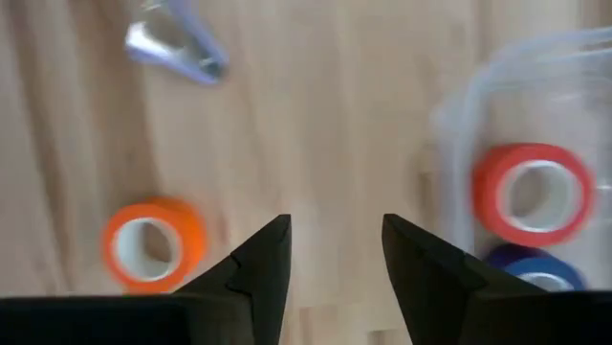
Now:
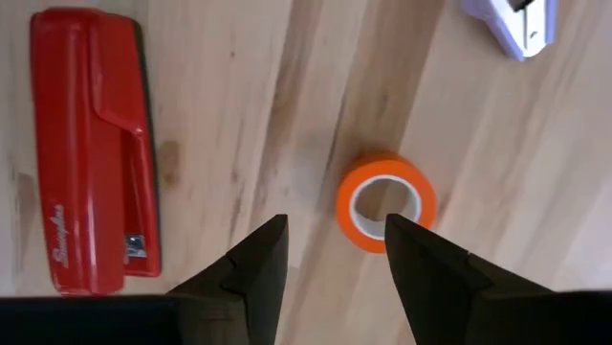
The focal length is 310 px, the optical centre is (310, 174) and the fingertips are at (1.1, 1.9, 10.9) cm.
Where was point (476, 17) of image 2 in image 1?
[160, 66]
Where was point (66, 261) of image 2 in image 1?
out of view
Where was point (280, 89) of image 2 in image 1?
[47, 174]
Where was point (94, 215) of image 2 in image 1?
out of view
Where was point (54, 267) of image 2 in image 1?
out of view
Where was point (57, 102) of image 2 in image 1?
out of view
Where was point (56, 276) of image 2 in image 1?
out of view
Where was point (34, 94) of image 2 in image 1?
out of view
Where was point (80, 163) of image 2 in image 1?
out of view
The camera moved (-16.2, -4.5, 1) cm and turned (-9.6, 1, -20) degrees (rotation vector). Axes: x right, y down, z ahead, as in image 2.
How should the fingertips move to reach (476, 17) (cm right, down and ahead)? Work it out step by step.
Match in image 1: (160, 66)
Lens distortion: small
Without the rotation = (160, 66) rotated by (9.6, -1, 20) degrees = (199, -49)
Disparity in x = 199 − 476 = -277 px
Pixels from centre = 199 − 310 = -111 px
Depth = (focal length × move right − pixels from centre × move ahead) / disparity = (310 × (-16.2) − (-111) × 1) / (-277) = (-5022 − (-111)) / (-277) = -4911 / (-277) = 17.7 cm
Right of the camera = (x − centre x) × depth / focal length = (476 − 310) × 17.7 / 310 = 9.5 cm
Down from the camera = (y − centre y) × depth / focal length = (17 − 174) × 17.7 / 310 = -9.0 cm
From the fingertips = (right, down, depth) − fingertips = (9.5, -9.0, 17.7) − (1.1, 1.9, 10.9) = (8.4, -10.9, 6.8) cm
Is that point where the fingertips would close? no
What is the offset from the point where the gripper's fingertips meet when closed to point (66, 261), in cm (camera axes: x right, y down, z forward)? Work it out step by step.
Match in image 1: out of view, so can't triangulate
Depth by eye ≈ 17.4 cm
Right of the camera ≈ -13.9 cm
Down from the camera ≈ 5.0 cm
From the fingertips = (right, down, depth) − fingertips = (-13.9, 5.0, 17.4) − (1.1, 1.9, 10.9) = (-15.0, 3.1, 6.5) cm
Is that point where the fingertips would close? no
